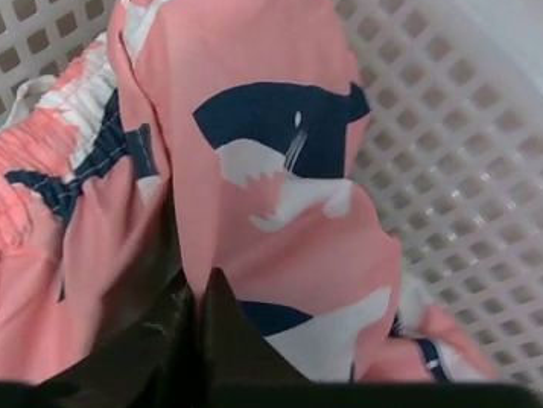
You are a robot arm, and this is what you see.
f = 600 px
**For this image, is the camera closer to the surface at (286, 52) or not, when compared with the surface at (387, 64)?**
yes

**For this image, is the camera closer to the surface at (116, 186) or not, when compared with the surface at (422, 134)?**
yes

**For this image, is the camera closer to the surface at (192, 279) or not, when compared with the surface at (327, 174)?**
yes

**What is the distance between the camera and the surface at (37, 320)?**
Looking through the camera, the surface at (37, 320) is about 0.169 metres away.

